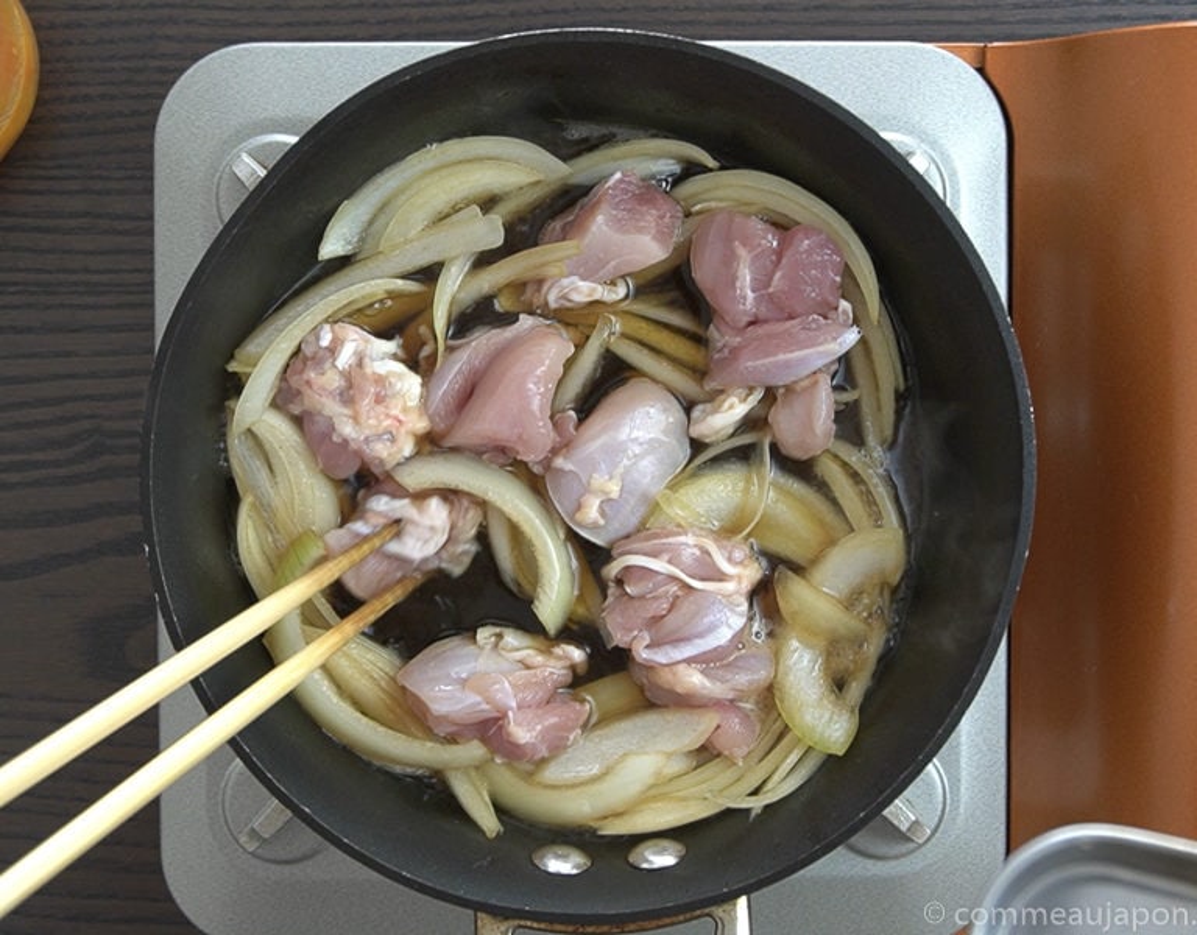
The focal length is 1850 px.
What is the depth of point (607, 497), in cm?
54.7
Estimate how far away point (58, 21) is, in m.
0.61
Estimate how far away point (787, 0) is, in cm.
59.4
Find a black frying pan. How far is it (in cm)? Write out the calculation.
Position in the image: (935, 455)
Opposite edges: (150, 393), (1029, 511)
Size in pixels = √((1029 - 150)² + (511 - 393)²) = 887 px
Physical size ≈ 25.9 cm
Depth = focal length · physical size / size in pixels = 1850 · 25.9 / 887 = 54.0 cm
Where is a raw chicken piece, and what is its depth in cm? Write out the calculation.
Position in the image: (691, 627)
Opposite edges: (646, 532), (750, 748)
Size in pixels = √((750 - 646)² + (748 - 532)²) = 240 px
Physical size ≈ 7.1 cm
Depth = focal length · physical size / size in pixels = 1850 · 7.1 / 240 = 54.7 cm
